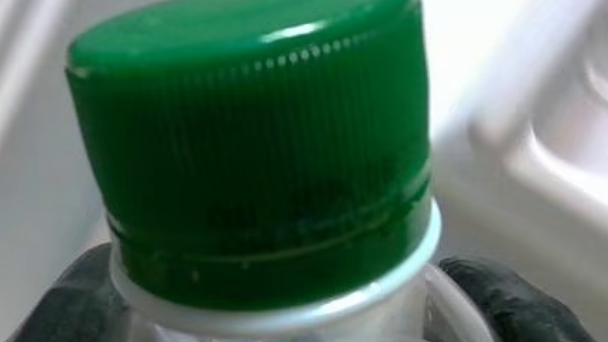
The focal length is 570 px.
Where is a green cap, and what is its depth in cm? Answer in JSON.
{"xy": [275, 170], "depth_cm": 5.4}
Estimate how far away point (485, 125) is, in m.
0.16
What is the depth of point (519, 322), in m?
0.07
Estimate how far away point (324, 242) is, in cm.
5.7
